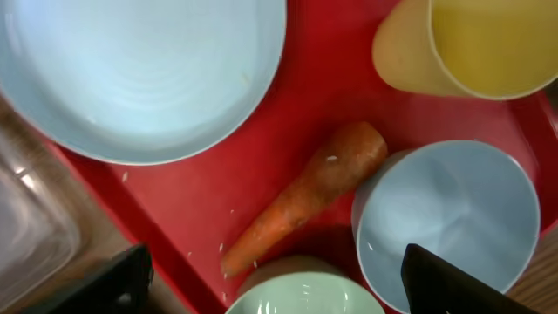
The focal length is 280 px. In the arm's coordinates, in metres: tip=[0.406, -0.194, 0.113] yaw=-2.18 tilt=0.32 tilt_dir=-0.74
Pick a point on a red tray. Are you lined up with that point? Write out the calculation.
Red tray: at (301, 105)
Going straight down, the gripper lands at: (271, 182)
Gap right in the image ≈ 0.022 m
Gap up in the image ≈ 0.056 m
Image right, in the arm's axes = (cos(yaw), sin(yaw)) = (cos(-2.18), sin(-2.18)) = (-0.572, -0.820)
Image up, in the arm's axes = (-sin(yaw), cos(yaw)) = (0.820, -0.572)
Move = gap right × image right + gap up × image up = 0.022 × (-0.572, -0.820) + 0.056 × (0.820, -0.572) = (0.033, -0.050) m
Goal = tip + move = (0.406, -0.194) + (0.033, -0.050) = (0.439, -0.244) m
Distance to move = √(0.033² + (-0.050)²) = 0.060 m
Lined up (within 0.02 m)? 0.060 ≥ 0.02, so no
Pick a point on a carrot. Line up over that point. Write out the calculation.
Carrot: at (307, 194)
Going straight down, the gripper lands at: (271, 182)
Gap right in the image ≈ 0.022 m
Gap up in the image ≈ 0.000 m
Image right, in the arm's axes = (cos(yaw), sin(yaw)) = (cos(-2.18), sin(-2.18)) = (-0.572, -0.820)
Image up, in the arm's axes = (-sin(yaw), cos(yaw)) = (0.820, -0.572)
Move = gap right × image right + gap up × image up = 0.022 × (-0.572, -0.820) + 0.000 × (0.820, -0.572) = (-0.013, -0.018) m
Goal = tip + move = (0.406, -0.194) + (-0.013, -0.018) = (0.393, -0.212) m
Distance to move = √((-0.013)² + (-0.018)²) = 0.022 m
Lined up before moving (within 0.02 m)? 0.022 ≥ 0.02, so no
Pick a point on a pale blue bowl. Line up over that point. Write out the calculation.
Pale blue bowl: at (445, 219)
Going straight down, the gripper lands at: (271, 182)
Gap right in the image ≈ 0.137 m
Gap up in the image ≈ -0.030 m
Image right, in the arm's axes = (cos(yaw), sin(yaw)) = (cos(-2.18), sin(-2.18)) = (-0.572, -0.820)
Image up, in the arm's axes = (-sin(yaw), cos(yaw)) = (0.820, -0.572)
Move = gap right × image right + gap up × image up = 0.137 × (-0.572, -0.820) + (-0.030) × (0.820, -0.572) = (-0.103, -0.095) m
Goal = tip + move = (0.406, -0.194) + (-0.103, -0.095) = (0.303, -0.289) m
Distance to move = √((-0.103)² + (-0.095)²) = 0.140 m
Lined up before moving (within 0.02 m)? 0.140 ≥ 0.02, so no
